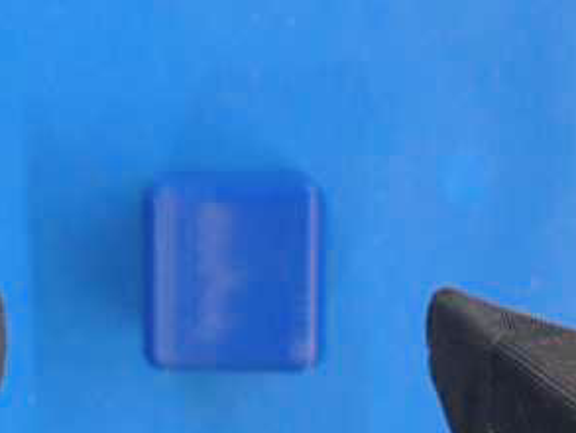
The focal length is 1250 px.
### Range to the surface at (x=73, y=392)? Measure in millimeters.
The surface at (x=73, y=392) sits 301 mm from the camera.

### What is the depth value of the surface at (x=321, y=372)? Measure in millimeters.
The surface at (x=321, y=372) has a depth from the camera of 305 mm.

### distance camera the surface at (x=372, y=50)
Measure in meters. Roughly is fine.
The surface at (x=372, y=50) appears at a camera distance of 0.30 m.

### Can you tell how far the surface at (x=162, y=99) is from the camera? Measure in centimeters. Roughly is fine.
The camera sees the surface at (x=162, y=99) at a depth of 30 cm.

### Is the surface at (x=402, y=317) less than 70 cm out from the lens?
yep

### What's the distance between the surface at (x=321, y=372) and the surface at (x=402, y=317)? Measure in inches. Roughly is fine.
In the real scene, the surface at (x=321, y=372) and the surface at (x=402, y=317) are separated by 1 in, point to point.

